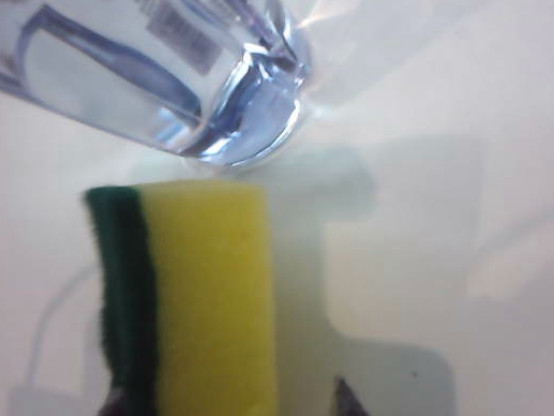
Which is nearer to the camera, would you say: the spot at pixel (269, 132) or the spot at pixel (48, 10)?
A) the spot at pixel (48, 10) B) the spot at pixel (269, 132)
A

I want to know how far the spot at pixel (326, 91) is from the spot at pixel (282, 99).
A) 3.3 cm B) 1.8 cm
B

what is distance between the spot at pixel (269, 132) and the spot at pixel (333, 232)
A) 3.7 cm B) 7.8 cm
A

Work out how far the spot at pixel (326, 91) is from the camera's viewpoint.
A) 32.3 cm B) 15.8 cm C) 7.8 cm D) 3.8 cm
B

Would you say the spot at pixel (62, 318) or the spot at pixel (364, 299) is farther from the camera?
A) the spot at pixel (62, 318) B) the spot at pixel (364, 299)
A

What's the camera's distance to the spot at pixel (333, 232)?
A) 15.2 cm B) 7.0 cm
A

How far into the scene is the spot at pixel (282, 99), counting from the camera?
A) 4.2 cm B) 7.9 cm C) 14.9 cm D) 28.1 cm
C

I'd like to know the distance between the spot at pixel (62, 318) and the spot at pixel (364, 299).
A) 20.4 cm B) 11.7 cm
B

